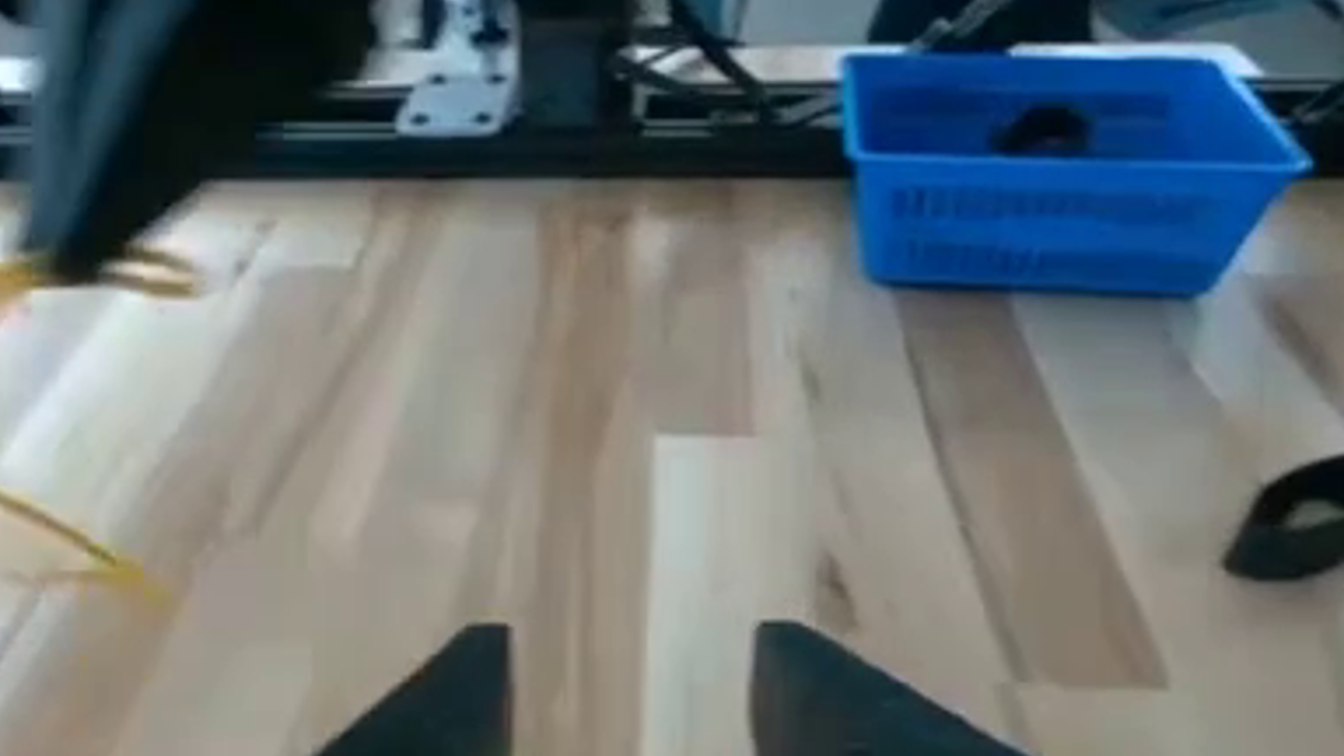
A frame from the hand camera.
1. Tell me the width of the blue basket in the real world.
Around 14.3 cm
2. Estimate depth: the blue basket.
Around 40.2 cm
